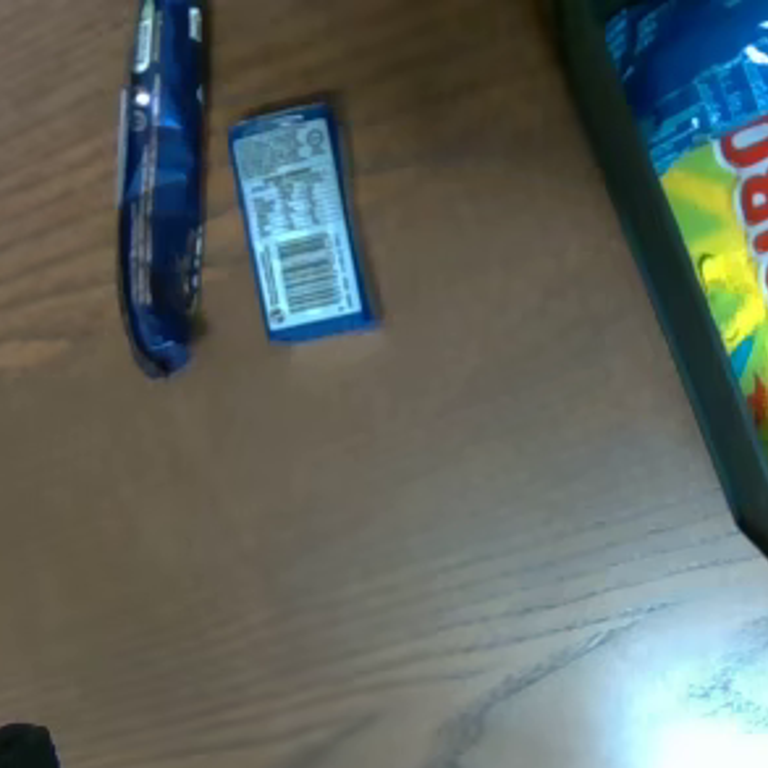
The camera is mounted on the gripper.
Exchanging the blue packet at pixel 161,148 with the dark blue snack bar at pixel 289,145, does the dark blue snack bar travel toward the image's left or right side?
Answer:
left
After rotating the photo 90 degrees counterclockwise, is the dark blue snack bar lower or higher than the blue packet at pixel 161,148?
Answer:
higher
